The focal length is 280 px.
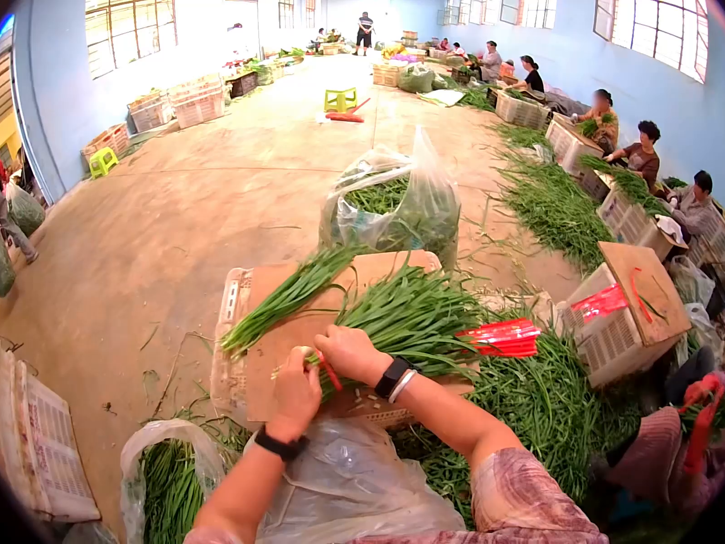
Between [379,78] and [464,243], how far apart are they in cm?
324.9

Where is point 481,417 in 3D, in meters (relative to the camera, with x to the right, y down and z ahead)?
(0.152, 0.191, 0.301)

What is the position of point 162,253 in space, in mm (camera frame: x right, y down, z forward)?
(-984, -73, 1109)

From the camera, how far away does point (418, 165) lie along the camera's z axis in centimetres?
75.6

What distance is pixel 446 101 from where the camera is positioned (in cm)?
290.8

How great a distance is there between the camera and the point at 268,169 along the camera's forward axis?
166.9 cm

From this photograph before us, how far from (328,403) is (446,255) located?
0.62 m

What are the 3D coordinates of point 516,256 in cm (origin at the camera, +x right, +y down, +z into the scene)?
(78.0, -7.2, 125.7)

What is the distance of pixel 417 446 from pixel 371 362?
490 millimetres

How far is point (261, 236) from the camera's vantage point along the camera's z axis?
1.27 metres

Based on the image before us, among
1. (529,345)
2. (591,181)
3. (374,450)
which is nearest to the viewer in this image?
(374,450)

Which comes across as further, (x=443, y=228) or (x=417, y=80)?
(x=417, y=80)

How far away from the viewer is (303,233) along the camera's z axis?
131.3 cm

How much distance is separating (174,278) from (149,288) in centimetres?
14.0

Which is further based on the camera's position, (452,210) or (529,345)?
(452,210)

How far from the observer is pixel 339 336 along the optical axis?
0.42 meters

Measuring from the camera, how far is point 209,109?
2271 millimetres

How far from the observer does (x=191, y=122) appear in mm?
2200

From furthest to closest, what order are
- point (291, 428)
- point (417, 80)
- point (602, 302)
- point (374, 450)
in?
point (417, 80) → point (602, 302) → point (374, 450) → point (291, 428)

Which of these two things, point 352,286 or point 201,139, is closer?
point 352,286

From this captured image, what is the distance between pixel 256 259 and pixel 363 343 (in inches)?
35.88

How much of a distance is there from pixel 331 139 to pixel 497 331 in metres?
1.91

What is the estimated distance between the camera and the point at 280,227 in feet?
4.36
